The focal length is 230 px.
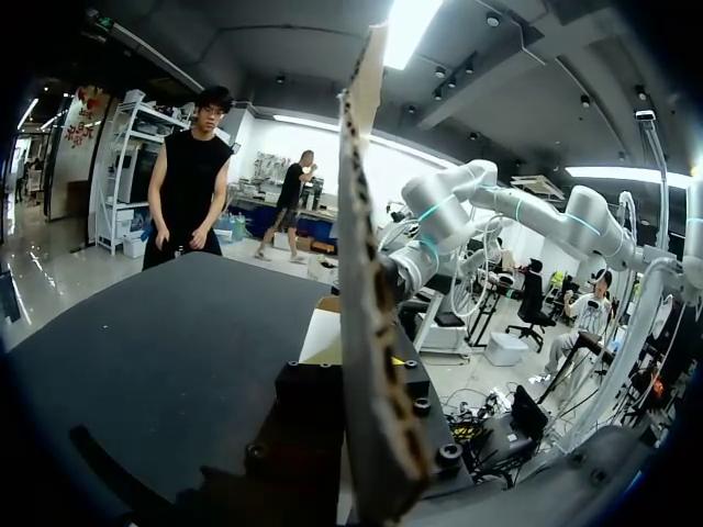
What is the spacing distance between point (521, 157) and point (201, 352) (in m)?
5.995

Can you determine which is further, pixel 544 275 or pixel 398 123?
pixel 544 275

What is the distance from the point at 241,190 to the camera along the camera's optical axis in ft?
13.087

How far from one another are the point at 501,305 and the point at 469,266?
3.157 meters

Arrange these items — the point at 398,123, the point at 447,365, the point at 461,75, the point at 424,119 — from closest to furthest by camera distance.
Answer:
1. the point at 447,365
2. the point at 461,75
3. the point at 424,119
4. the point at 398,123

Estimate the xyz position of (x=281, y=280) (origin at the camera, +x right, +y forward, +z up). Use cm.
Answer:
(-20.4, 63.5, -6.5)

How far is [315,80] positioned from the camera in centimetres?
352.0

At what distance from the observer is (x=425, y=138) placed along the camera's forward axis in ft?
13.670

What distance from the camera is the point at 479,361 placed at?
1794 millimetres

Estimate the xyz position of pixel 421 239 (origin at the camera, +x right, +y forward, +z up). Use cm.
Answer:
(15.0, 49.9, 3.9)

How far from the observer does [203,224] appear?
1037 millimetres

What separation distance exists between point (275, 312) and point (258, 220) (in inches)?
163.25

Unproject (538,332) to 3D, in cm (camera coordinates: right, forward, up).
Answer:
(295.2, 267.6, -119.0)

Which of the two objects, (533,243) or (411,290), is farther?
(533,243)

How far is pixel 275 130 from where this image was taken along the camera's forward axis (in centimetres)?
430.4

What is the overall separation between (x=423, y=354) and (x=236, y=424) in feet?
6.127

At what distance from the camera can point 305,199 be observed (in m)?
4.158

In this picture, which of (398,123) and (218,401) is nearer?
(218,401)

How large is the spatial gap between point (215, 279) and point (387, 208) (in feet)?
14.945

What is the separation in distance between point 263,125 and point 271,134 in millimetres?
332

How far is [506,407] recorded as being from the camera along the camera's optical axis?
115.1 cm

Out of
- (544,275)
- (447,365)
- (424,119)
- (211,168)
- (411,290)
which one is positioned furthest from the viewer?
(544,275)

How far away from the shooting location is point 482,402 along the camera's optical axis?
4.023 feet
